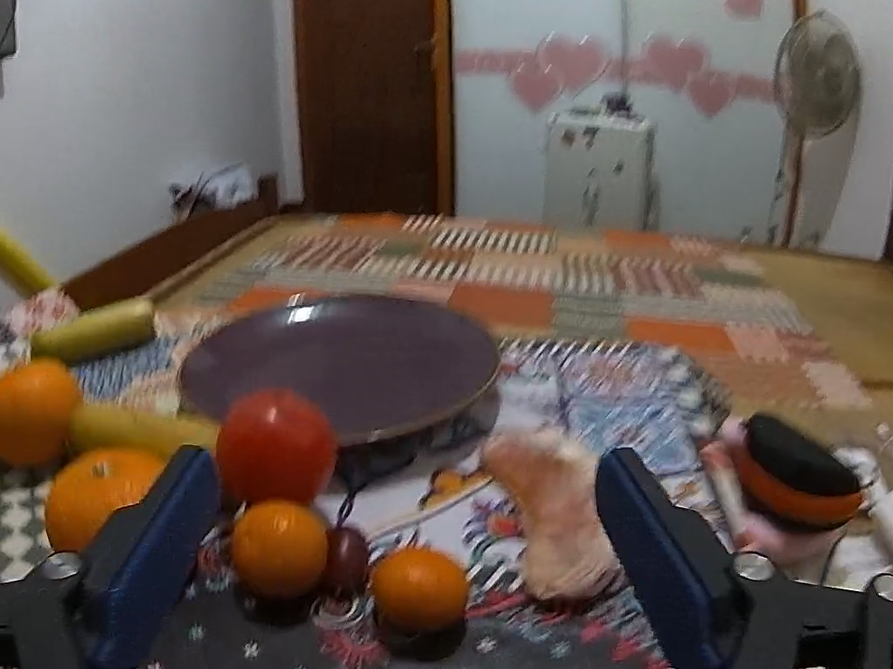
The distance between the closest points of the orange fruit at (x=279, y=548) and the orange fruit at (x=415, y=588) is 0.7 inches.
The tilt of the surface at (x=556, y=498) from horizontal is 33 deg.
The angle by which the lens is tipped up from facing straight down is 64 deg.
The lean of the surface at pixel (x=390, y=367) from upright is 85 deg.
